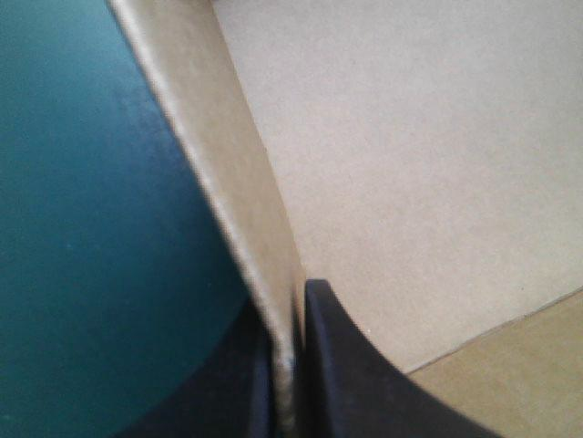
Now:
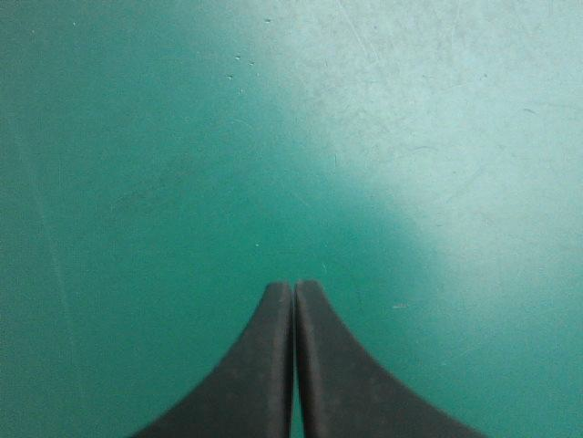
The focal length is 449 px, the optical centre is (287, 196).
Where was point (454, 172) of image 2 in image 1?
out of view
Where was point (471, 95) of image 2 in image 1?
out of view
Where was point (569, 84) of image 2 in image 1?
out of view
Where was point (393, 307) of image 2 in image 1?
out of view
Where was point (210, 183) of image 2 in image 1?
out of view
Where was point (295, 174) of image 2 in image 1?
out of view
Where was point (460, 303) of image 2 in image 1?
out of view
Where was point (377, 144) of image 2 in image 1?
out of view
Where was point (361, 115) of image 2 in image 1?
out of view
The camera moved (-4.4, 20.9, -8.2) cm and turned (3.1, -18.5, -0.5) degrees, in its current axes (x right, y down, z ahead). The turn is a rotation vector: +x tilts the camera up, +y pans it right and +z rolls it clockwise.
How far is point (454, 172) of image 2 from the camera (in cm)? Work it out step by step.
In image 1: out of view, so can't triangulate
Depth by eye ≈ 26.6 cm
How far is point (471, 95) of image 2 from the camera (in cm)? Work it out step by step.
In image 1: out of view, so can't triangulate
Depth by eye ≈ 26.4 cm
